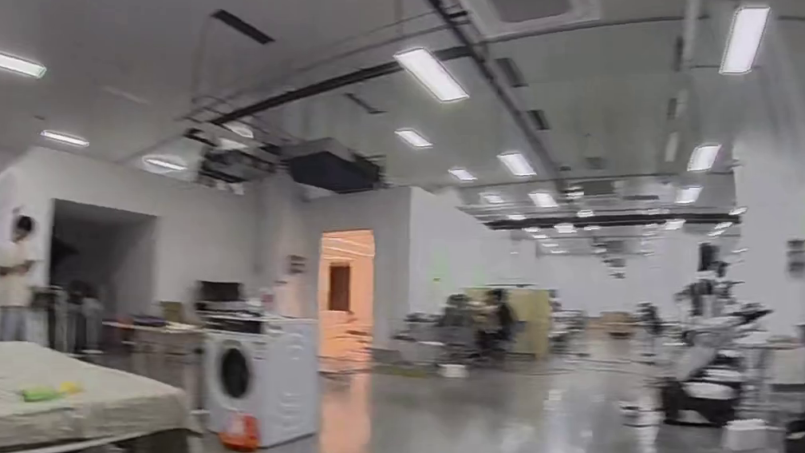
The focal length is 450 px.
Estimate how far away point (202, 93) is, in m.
8.159
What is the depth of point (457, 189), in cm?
843.7
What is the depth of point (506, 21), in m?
3.129
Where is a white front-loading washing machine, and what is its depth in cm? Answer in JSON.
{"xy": [262, 373], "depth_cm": 280.5}
